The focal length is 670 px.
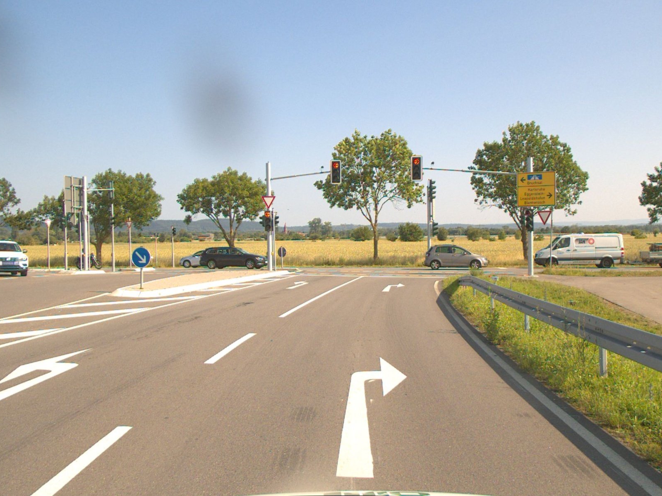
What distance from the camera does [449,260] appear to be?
43.6 meters

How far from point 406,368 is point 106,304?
1120cm

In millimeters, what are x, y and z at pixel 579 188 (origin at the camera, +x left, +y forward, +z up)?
(-22568, 60407, 5179)

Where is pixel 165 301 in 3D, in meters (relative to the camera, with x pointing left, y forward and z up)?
(4.60, 18.66, -1.42)

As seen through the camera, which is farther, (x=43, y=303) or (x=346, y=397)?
(x=43, y=303)

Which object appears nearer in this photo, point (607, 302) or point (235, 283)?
point (607, 302)

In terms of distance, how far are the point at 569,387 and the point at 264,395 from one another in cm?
324

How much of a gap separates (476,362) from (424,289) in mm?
15929

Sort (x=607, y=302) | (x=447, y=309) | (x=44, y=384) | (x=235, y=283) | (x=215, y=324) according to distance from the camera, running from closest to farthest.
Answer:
(x=44, y=384), (x=215, y=324), (x=447, y=309), (x=607, y=302), (x=235, y=283)

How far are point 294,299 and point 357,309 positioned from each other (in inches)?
136

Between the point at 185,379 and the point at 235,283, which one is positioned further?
the point at 235,283

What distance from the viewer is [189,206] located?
64.7m

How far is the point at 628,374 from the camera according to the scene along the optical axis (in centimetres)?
703

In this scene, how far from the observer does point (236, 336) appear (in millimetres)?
11394

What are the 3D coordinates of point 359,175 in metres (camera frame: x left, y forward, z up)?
(-2.68, 62.69, 6.52)

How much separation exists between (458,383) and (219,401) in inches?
106

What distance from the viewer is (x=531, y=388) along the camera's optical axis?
7300 millimetres

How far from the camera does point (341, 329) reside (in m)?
12.6

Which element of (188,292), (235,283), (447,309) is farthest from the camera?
(235,283)

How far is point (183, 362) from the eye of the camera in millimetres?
8718

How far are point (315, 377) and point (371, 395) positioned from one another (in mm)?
1005

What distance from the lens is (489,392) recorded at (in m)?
7.01

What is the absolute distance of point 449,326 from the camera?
1330 centimetres
